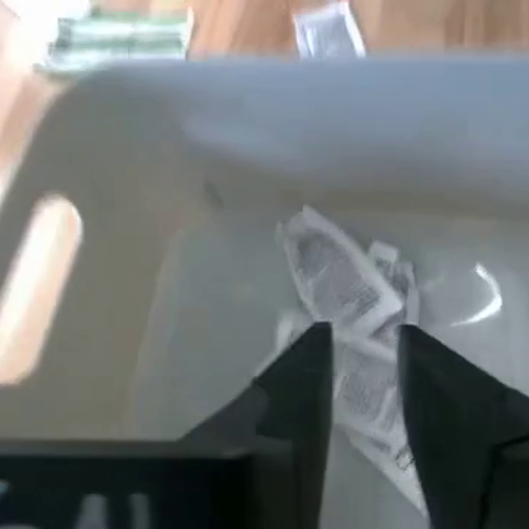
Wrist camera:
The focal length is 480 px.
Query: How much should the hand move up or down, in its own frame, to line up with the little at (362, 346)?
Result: 1.1 in down
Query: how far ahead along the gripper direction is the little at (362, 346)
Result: 2.2 in
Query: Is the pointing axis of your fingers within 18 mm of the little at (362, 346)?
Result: no
